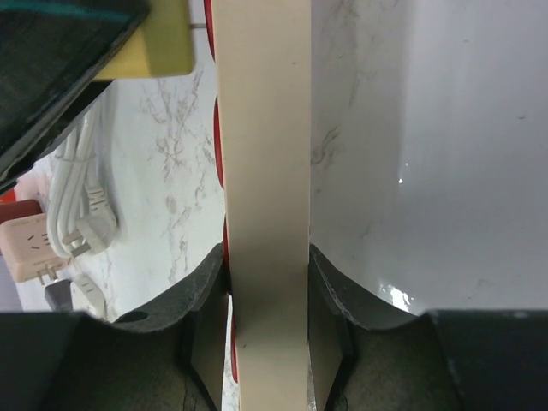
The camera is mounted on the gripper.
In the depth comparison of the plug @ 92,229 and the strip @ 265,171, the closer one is the strip.
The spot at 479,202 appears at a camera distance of 11.3 cm.
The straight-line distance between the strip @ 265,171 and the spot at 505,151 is 7.6 cm.
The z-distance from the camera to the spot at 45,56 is 8.7 cm.
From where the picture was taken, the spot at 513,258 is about 10.9 cm away.
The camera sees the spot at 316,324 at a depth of 10.5 cm.
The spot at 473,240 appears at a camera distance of 11.6 cm.
